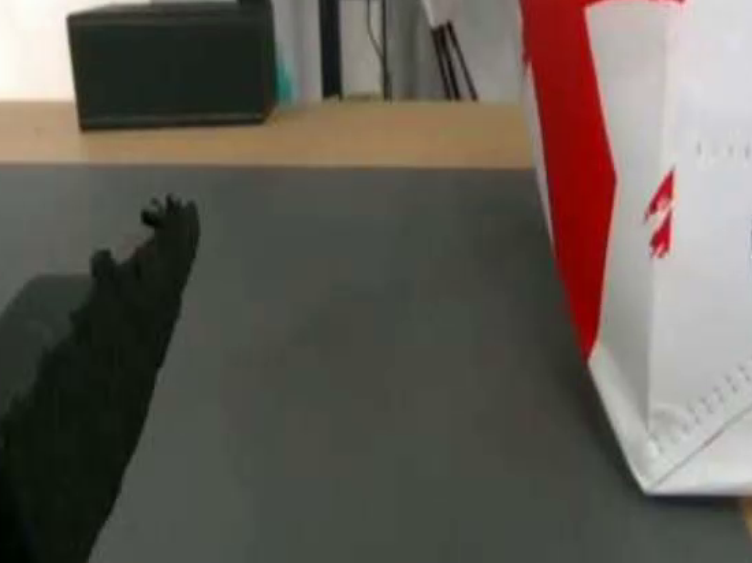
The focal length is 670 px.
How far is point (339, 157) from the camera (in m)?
0.652
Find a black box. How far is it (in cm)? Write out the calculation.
Location: (151, 63)
Opposite edges: (73, 69), (274, 59)
Size in the image = √((274 − 73)² + (69 − 59)²) = 201 px
Physical size ≈ 21.1 cm
Depth = focal length × physical size / size in the image = 670 × 21.1 / 201 = 70.3 cm
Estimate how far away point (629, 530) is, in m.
0.258
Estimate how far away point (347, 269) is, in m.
0.449
